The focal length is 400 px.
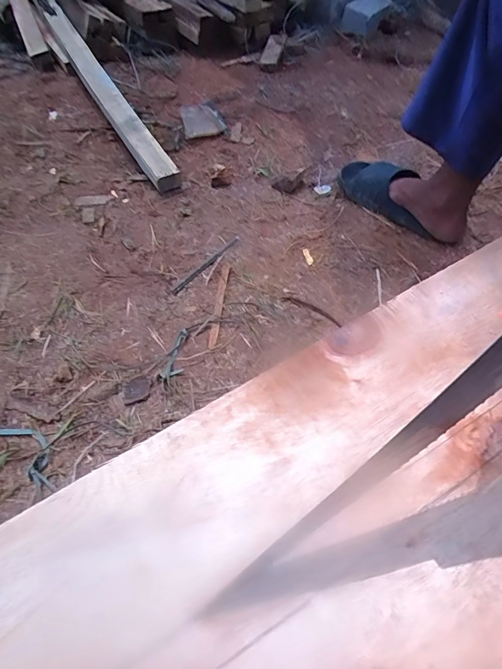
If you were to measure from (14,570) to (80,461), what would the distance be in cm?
27.0

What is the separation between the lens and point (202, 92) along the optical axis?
1165 mm

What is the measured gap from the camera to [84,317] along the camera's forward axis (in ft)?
2.45

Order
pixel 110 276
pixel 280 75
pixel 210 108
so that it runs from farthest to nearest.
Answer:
pixel 280 75
pixel 210 108
pixel 110 276

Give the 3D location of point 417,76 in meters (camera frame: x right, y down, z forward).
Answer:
(0.509, -0.789, 1.238)

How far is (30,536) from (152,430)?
0.26m

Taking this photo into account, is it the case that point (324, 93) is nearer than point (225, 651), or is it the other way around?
point (225, 651)

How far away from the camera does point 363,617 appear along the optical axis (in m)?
0.29

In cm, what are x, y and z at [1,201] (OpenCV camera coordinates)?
(-60.2, -32.2, 97.6)

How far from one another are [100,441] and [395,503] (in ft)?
1.45

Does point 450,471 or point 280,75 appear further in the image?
point 280,75

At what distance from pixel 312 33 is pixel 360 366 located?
5.117 ft

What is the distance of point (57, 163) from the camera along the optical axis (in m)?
1.05

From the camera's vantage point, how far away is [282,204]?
907 mm

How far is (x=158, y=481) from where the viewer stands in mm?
357

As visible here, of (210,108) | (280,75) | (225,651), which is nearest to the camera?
(225,651)

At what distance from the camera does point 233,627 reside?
0.30 meters

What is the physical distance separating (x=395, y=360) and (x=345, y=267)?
1.332 feet

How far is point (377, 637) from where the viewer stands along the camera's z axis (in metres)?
0.28

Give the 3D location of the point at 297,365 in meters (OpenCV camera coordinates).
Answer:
(0.047, 0.032, 0.412)

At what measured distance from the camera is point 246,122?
1.08m

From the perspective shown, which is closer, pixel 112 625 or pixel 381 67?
pixel 112 625

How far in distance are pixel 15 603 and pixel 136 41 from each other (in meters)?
1.60
